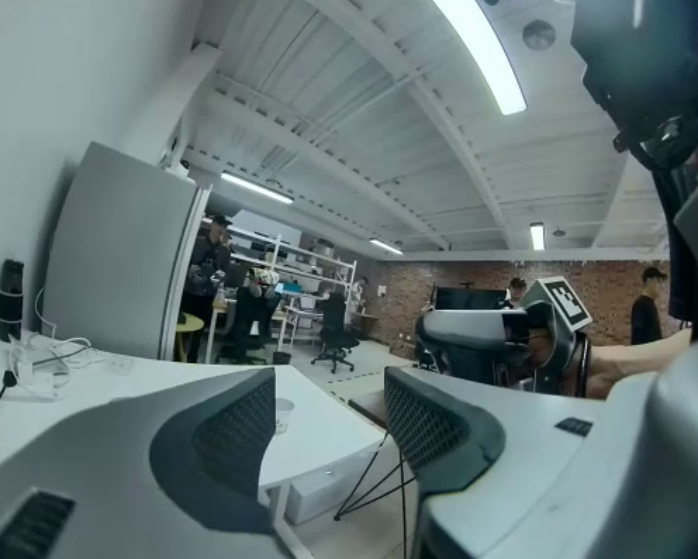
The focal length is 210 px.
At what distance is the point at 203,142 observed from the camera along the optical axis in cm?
242.4

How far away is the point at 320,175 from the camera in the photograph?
123.03 inches

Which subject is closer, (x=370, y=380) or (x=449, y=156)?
(x=449, y=156)

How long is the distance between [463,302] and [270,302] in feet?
11.546

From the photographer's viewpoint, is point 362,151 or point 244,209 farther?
point 244,209

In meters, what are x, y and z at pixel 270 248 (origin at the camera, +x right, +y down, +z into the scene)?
(-1.509, -0.589, 3.923)

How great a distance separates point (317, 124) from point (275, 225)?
2.944 m

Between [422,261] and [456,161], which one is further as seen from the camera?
[422,261]

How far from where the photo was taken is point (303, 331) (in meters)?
4.688

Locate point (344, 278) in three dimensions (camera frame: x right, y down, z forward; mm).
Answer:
(-114, -31, 5028)

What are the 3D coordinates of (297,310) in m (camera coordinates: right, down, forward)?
(-0.894, 0.552, 3.664)

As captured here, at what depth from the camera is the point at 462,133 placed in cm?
176.9

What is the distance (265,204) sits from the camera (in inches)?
151.28

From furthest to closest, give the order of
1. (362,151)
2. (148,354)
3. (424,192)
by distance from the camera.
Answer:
(424,192) > (362,151) > (148,354)

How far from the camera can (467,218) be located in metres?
3.625

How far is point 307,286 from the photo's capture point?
5012 mm

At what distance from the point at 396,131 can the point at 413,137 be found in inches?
7.86

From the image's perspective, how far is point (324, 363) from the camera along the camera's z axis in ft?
11.114

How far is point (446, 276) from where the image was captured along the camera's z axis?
4.996 m

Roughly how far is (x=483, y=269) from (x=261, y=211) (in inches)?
194.57

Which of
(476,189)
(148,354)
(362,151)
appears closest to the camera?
(148,354)

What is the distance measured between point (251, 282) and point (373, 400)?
179.1cm

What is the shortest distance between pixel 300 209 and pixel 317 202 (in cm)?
40.8
